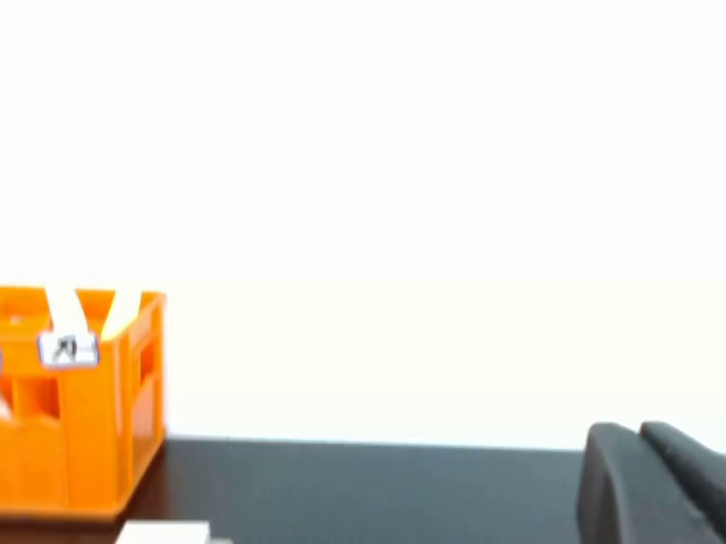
**Estimate the camera's range to the holder @ <79, 421>. [m] Round it. Just the number.**
0.47

**How far does the camera sit from pixel <248, 424>, in m? Round it. Just the number.**
0.64

**The holder @ <79, 421> is how far from pixel <134, 43>, in m? Round it. Just the number.**
0.29

**For the log: distance between pixel <448, 236> and pixel <248, 424>, in m? Round it. Just the number.**
0.25

**Check whether the distance from the camera to pixel <28, 296> exceeds 0.4 m.**
yes

**Is pixel <640, 452> more distant from the camera than 0.046 m?**
yes

**From this vantage point, how far off is pixel <185, 496>, in m? Round it. Just the number.**
0.53

